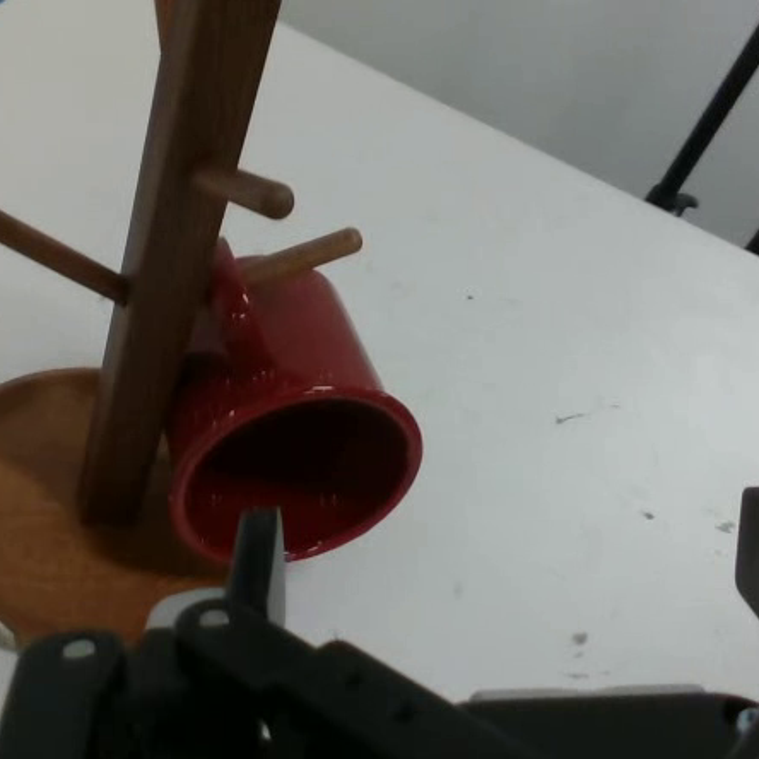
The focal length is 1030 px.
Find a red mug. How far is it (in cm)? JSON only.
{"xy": [315, 448], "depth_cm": 44.6}
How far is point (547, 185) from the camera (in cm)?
74.8
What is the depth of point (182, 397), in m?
0.384
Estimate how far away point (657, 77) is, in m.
1.148
